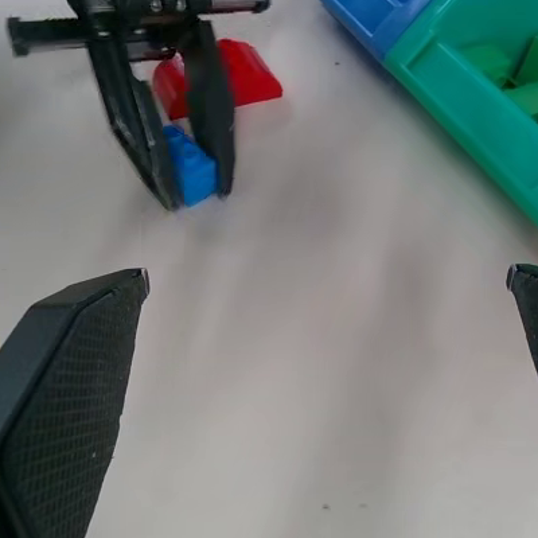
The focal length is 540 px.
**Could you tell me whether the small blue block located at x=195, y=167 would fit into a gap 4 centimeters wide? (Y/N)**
Y

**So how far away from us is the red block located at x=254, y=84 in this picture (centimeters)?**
Approx. 27.0 centimeters

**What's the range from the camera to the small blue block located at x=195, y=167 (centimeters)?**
Approx. 21.8 centimeters

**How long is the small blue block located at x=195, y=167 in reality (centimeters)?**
Approx. 2.8 centimeters

